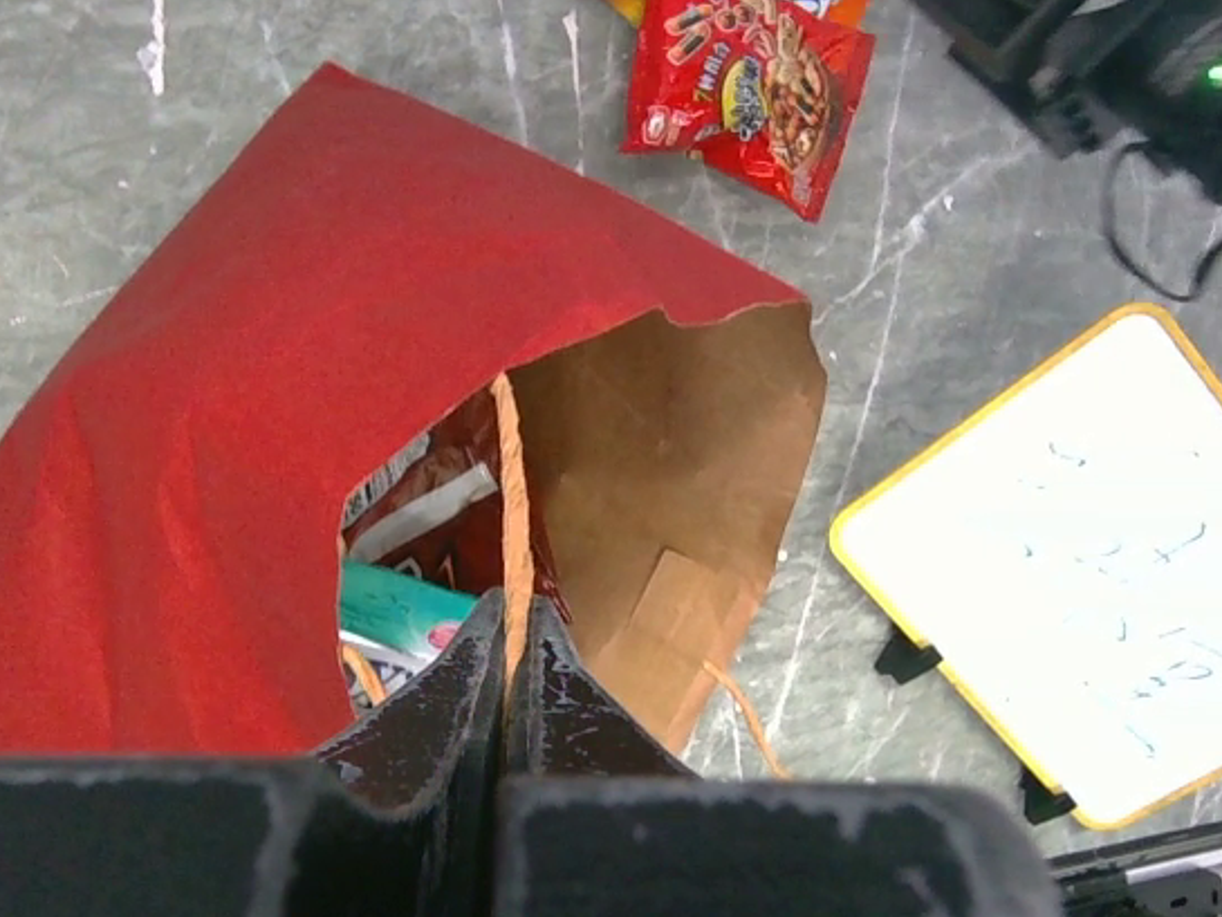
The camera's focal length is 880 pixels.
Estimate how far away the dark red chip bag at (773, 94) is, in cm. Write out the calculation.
True size ≈ 13.1 cm
Opposite edges: (639, 44), (849, 123)
Apparent size = √((849 − 639)² + (123 − 44)²) = 224 px
Distance from the camera = focal length × true size ÷ apparent size = 880 × 13.1 ÷ 224 = 51.5 cm
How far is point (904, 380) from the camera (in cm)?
56.9
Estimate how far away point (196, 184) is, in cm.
44.5
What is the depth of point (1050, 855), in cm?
60.0
